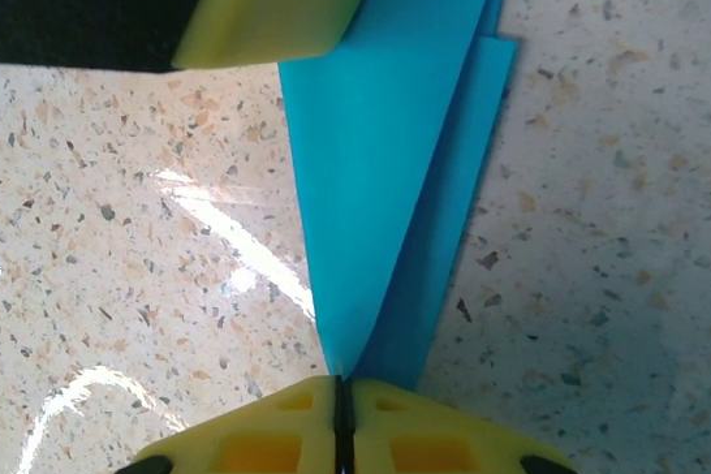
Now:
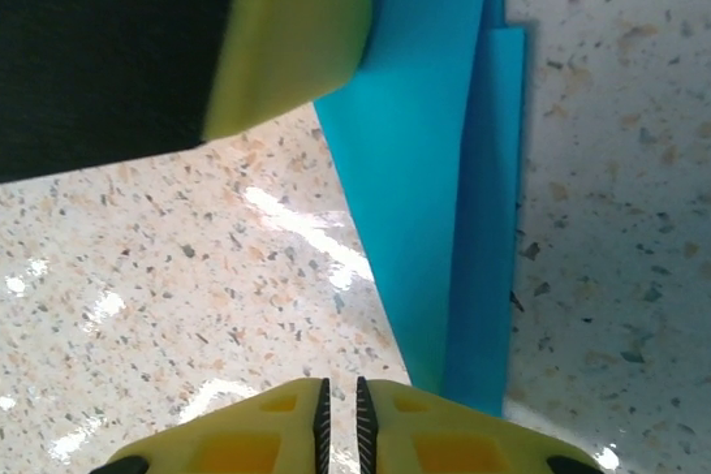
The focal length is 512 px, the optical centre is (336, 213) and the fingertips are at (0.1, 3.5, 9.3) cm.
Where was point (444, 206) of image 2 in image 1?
[406, 199]
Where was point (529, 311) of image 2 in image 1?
[476, 322]
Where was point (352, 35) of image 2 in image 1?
out of view
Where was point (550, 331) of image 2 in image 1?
[494, 345]
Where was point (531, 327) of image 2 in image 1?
[476, 339]
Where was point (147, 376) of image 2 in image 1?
[28, 351]
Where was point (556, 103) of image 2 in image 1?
[540, 112]
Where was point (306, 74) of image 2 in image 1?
[295, 27]
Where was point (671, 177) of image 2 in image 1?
[637, 204]
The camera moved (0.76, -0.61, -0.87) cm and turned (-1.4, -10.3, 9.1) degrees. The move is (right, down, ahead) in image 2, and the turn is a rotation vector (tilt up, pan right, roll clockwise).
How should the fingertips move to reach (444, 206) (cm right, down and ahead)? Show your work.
Same point in image 1: (406, 199)
Lens distortion: small
Corrected for the turn = (406, 199) rotated by (1.4, 10.3, -9.1) degrees = (499, 167)
Disparity in x = 499 - 444 = 55 px
Pixels from centre = 499 - 336 = 163 px
Depth = (focal length * move right - pixels from centre * move ahead) / disparity = (512 * 0.76 - 163 * (-0.87)) / 55 = (389.12 - (-141.81)) / 55 = 530.93 / 55 = 9.7 cm
Right of the camera = (x - centre x) * depth / focal length = (444 - 336) * 9.7 / 512 = 2.0 cm
Down from the camera = (y - centre y) * depth / focal length = (206 - 213) * 9.7 / 512 = -0.1 cm
Offset = (right, down, depth) - fingertips = (2.0, -0.1, 9.7) - (0.1, 3.5, 9.3) = (1.9, -3.6, 0.4) cm
Between the fingers? no
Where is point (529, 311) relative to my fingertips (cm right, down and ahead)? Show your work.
Same point in image 1: (476, 322)
Lens distortion: small
Corrected for the turn = (476, 322) rotated by (1.4, 10.3, -9.1) degrees = (596, 284)
Disparity in x = 596 - 529 = 67 px
Pixels from centre = 596 - 336 = 260 px
Depth = (focal length * move right - pixels from centre * move ahead) / disparity = (512 * 0.76 - 260 * (-0.87)) / 67 = (389.12 - (-226.2)) / 67 = 615.32 / 67 = 9.2 cm
Right of the camera = (x - centre x) * depth / focal length = (529 - 336) * 9.2 / 512 = 3.5 cm
Down from the camera = (y - centre y) * depth / focal length = (311 - 213) * 9.2 / 512 = 1.8 cm
Offset = (right, down, depth) - fingertips = (3.5, 1.8, 9.2) - (0.1, 3.5, 9.3) = (3.4, -1.7, -0.1) cm
Between the fingers? maybe
